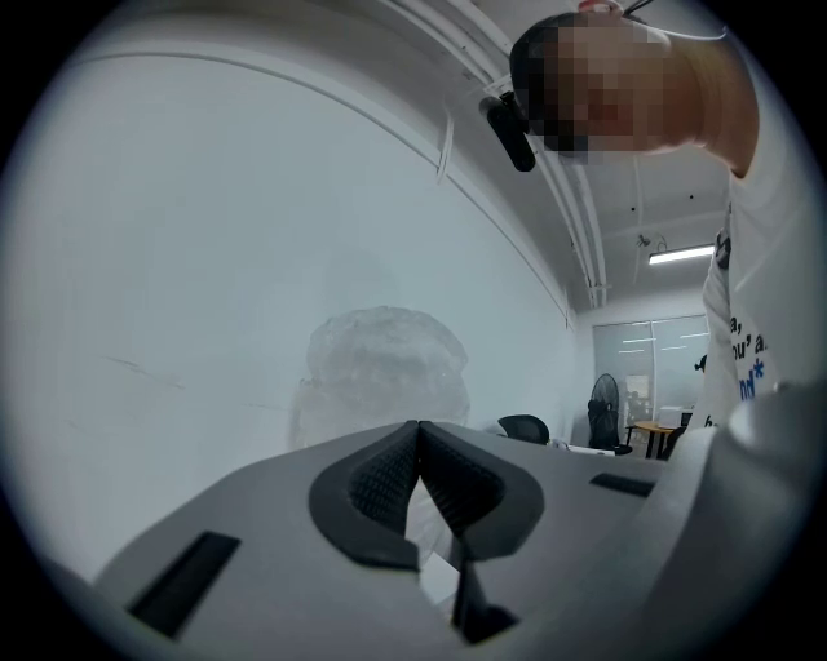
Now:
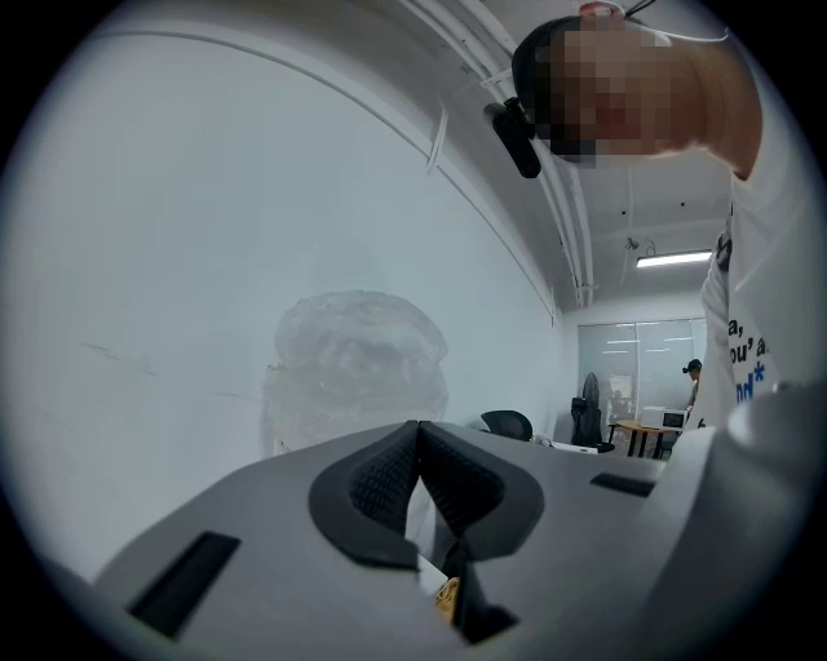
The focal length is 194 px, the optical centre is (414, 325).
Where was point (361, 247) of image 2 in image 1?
[378, 261]
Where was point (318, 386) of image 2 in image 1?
[353, 399]
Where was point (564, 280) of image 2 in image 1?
[576, 280]
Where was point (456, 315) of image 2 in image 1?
[471, 322]
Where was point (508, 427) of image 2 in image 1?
[525, 432]
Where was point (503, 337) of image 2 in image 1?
[517, 342]
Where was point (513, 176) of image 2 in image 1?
[518, 177]
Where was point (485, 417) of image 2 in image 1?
[502, 422]
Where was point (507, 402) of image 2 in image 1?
[523, 406]
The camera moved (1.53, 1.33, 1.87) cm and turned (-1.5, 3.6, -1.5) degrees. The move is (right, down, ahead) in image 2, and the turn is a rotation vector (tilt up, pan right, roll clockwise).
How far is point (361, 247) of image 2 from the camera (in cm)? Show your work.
Same point in image 1: (378, 261)
Lens distortion: small
With the camera's turn undone = (378, 261) rotated by (1.5, -3.6, 1.5) degrees = (367, 253)
Shift in x = 367 - 361 = 6 px, too small to triangulate
Depth by eye ~ 47.4 cm
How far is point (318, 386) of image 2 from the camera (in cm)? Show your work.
Same point in image 1: (353, 399)
Lens distortion: too large to triangulate
Depth by eye ~ 18.8 cm
